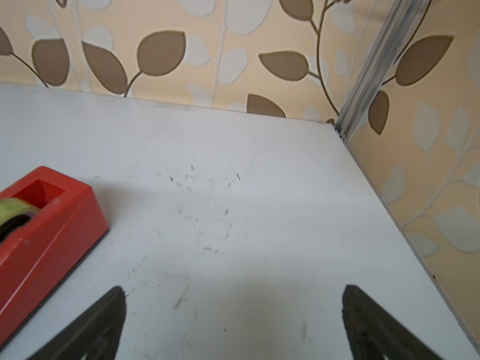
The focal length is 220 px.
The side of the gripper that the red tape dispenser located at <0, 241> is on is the left.
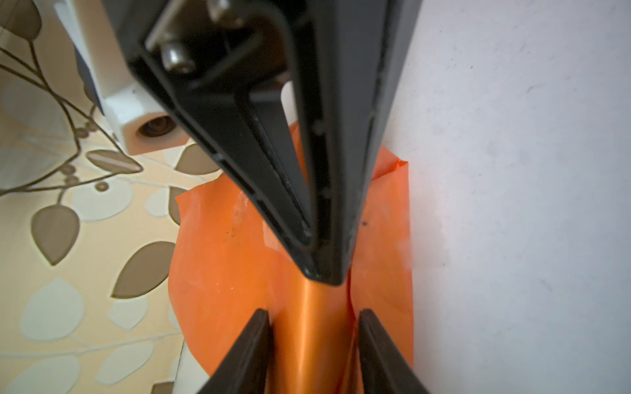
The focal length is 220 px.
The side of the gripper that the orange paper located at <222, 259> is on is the left.
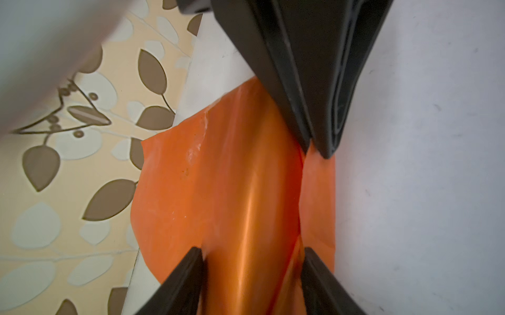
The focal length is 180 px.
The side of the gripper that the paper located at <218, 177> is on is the left.
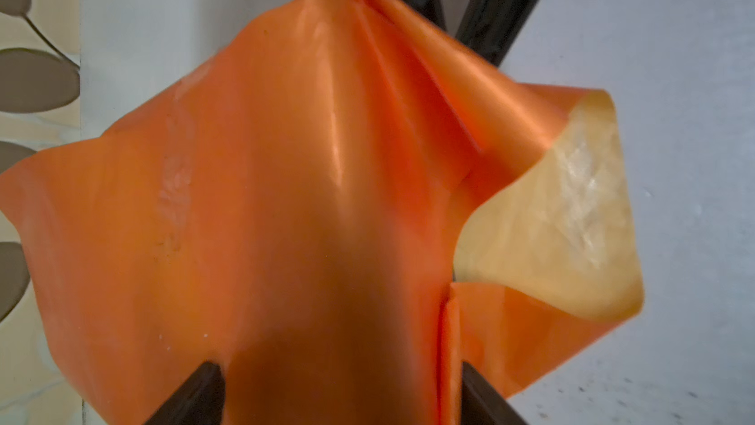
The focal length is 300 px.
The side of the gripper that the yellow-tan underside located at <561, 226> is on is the right.
